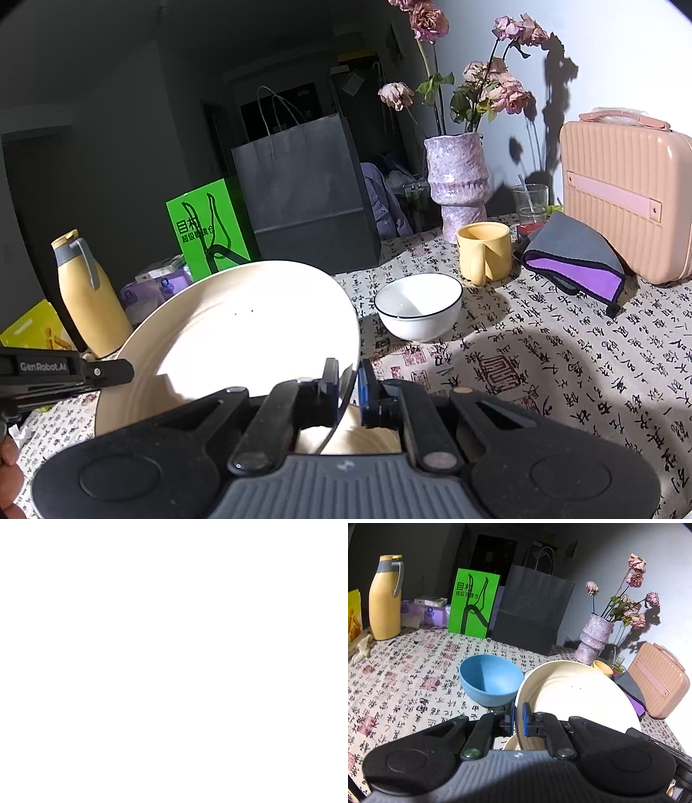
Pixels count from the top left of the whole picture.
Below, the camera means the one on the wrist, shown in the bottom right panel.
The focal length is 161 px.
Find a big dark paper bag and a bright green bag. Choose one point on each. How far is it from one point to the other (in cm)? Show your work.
Big dark paper bag: at (530, 609), depth ≈ 60.7 cm
Bright green bag: at (474, 602), depth ≈ 59.2 cm
Gap in the image plane ≈ 22.8 cm
Depth gap = 60.7 - 59.2 = 1.5 cm
Distance = sqrt(gap in the image plane^2 + depth gap^2) = sqrt(22.8^2 + 1.5^2) = 22.8 cm
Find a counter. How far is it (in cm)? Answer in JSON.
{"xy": [401, 674], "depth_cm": 34.9}
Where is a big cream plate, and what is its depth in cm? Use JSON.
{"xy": [573, 696], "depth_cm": 22.2}
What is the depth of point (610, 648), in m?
1.033
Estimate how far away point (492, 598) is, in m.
0.588
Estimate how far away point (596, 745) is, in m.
0.060
